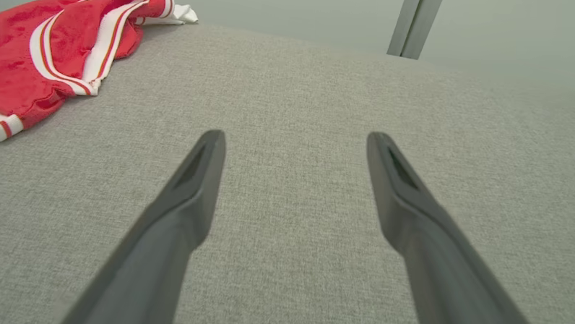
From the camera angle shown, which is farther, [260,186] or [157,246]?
[260,186]

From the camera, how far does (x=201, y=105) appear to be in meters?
0.303

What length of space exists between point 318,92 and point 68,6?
0.867ft

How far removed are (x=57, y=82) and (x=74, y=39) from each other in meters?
0.076

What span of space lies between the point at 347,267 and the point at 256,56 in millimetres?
267

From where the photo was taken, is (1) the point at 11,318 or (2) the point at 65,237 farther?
(2) the point at 65,237

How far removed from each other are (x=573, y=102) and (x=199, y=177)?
21.32 inches

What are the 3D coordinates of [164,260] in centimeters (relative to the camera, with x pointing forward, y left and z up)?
(7.2, 2.5, -2.0)

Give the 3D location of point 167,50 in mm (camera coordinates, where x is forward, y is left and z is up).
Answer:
(380, 134, 124)

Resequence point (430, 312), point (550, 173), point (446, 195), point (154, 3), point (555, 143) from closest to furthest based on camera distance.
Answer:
1. point (430, 312)
2. point (446, 195)
3. point (550, 173)
4. point (555, 143)
5. point (154, 3)

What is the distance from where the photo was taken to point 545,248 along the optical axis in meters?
0.244

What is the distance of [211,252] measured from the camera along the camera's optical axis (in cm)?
20.8

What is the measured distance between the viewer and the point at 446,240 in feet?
0.231

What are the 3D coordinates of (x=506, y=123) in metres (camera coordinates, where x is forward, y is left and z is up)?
(0.357, -0.223, 0.039)

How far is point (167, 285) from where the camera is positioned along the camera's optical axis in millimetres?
73

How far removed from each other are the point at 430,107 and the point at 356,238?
19.6cm

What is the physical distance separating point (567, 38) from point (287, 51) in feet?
2.308

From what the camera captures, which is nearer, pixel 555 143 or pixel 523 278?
pixel 523 278

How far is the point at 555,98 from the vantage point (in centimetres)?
44.3

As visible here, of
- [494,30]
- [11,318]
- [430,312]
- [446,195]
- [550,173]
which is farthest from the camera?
[494,30]

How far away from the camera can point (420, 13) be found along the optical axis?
0.729 meters

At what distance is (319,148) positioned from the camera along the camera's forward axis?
0.282 metres

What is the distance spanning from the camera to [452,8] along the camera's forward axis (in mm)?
714
